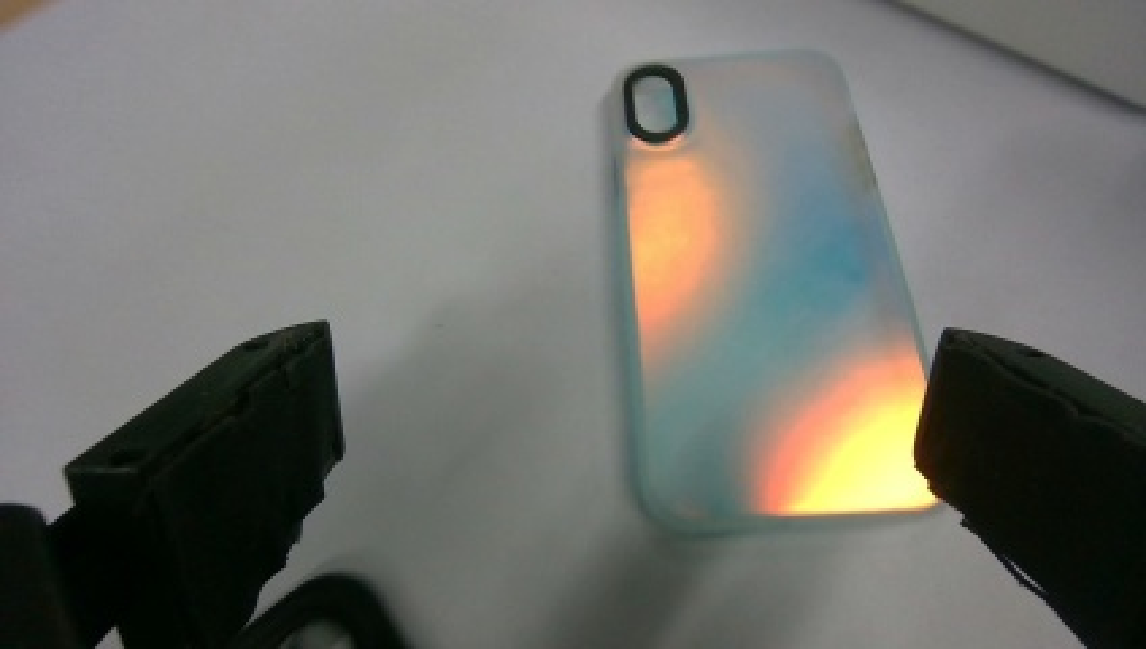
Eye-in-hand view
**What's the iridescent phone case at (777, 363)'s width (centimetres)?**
8.1cm

